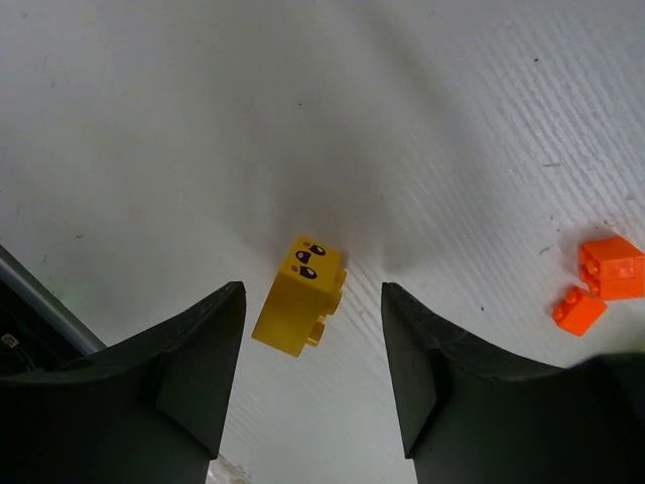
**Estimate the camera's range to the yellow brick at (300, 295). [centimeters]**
13.5 cm.

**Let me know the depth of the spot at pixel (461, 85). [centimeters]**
12.8 cm.

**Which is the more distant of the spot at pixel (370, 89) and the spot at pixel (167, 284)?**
The spot at pixel (167, 284).

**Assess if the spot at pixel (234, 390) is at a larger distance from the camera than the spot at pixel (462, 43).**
Yes.

